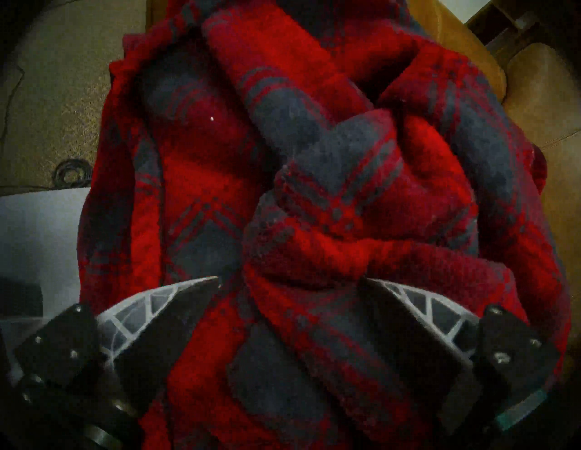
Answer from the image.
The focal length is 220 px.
<question>I need to know: is pixel (188,311) over 19 centimetres from the camera? Yes or no?</question>
<answer>no</answer>
<question>Ranking pixel (324,161) and pixel (198,243) by distance from the camera, which comes out farther?</question>
<answer>pixel (198,243)</answer>
<question>how far apart pixel (392,278) and pixel (465,142)
Give it in cm. Roughly is fine. Digits only.</question>
<answer>8</answer>
<question>Please report the distance between the lens and pixel (392,278). Give it in cm. Roughly is fine. Digits only.</question>
<answer>10</answer>
<question>How far back from the lens is pixel (79,283) (cm)? Roughly is fine. Digits only.</question>
<answer>43</answer>
<question>Depth to pixel (469,139), please. Give it in cm. Roughly is fine. Digits only.</question>
<answer>9</answer>
<question>What's the depth of pixel (465,142) in this frame (cm)? Roughly is fine. Digits only.</question>
<answer>10</answer>
